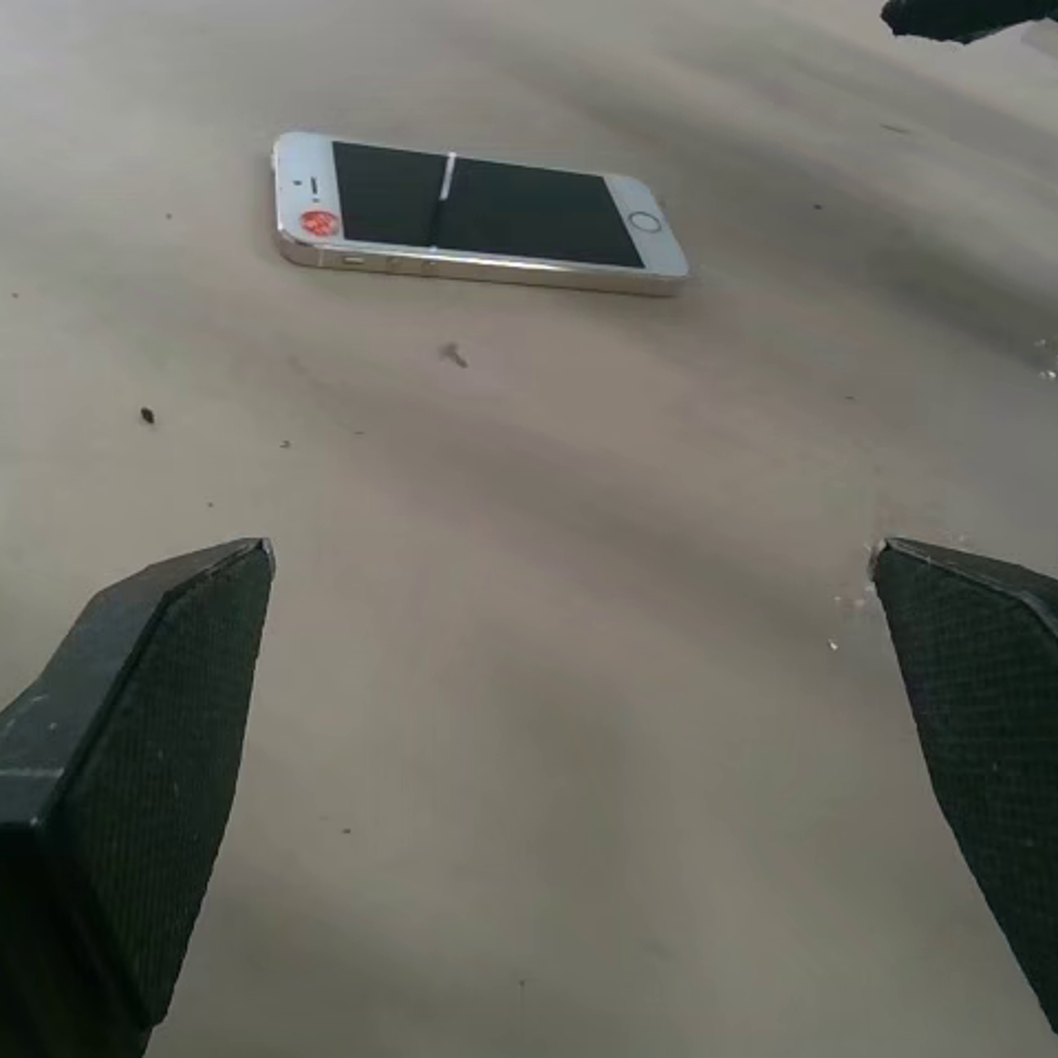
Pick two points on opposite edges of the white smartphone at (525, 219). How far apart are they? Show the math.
True size ≈ 11.5 cm
Endpoints: (276, 196), (671, 233)
Apparent size = √((671 − 276)² + (233 − 196)²) = 397 px
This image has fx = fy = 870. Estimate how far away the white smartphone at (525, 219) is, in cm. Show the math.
Distance = focal length × true size ÷ apparent size = 870 × 11.5 ÷ 397 = 25.2 cm
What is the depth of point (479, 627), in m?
0.159
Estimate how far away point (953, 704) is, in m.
0.084
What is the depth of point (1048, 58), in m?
0.516
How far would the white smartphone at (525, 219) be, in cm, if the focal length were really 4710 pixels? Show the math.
Distance = focal length × true size ÷ apparent size = 4710 × 11.5 ÷ 397 = 136.4 cm
